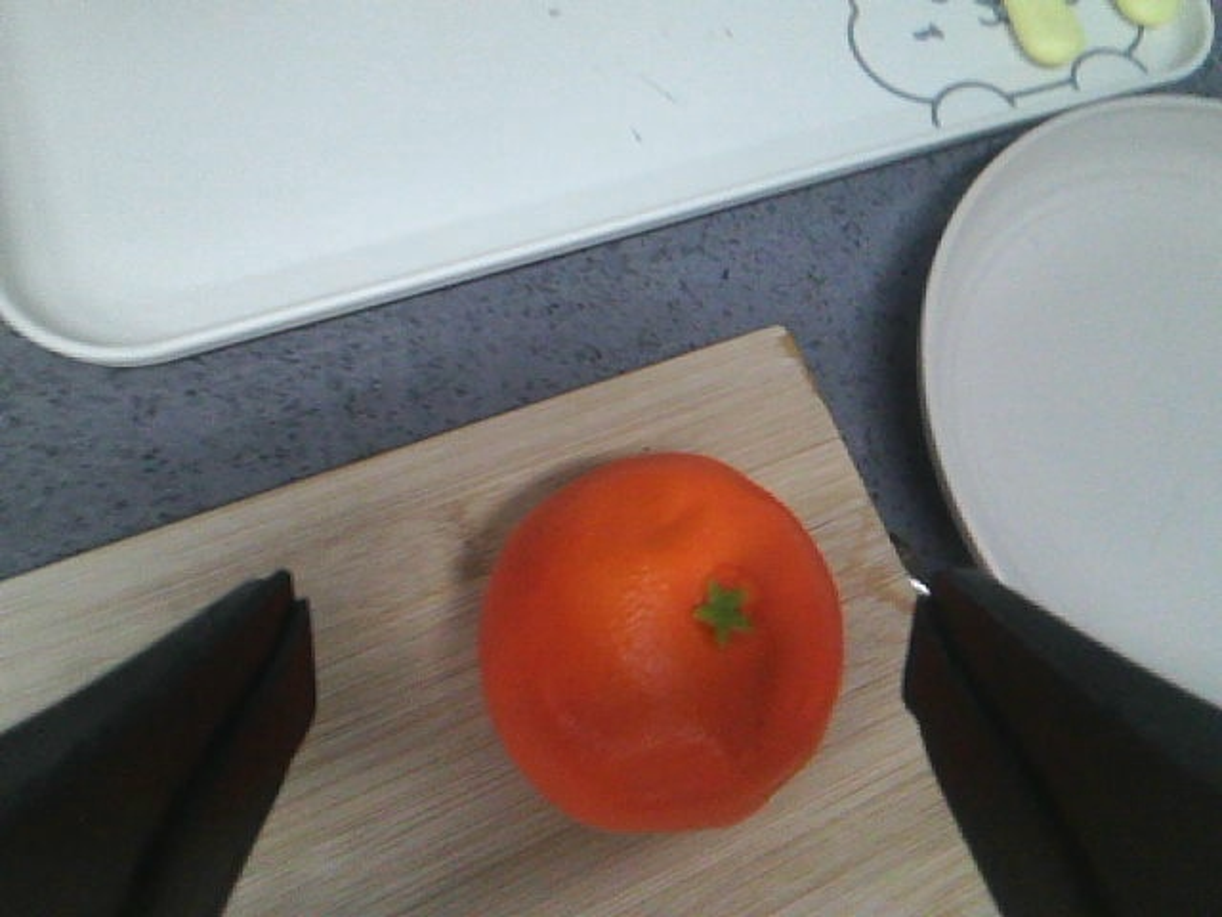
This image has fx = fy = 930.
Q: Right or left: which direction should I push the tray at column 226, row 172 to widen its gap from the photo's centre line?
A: left
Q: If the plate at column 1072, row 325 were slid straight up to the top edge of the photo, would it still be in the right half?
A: yes
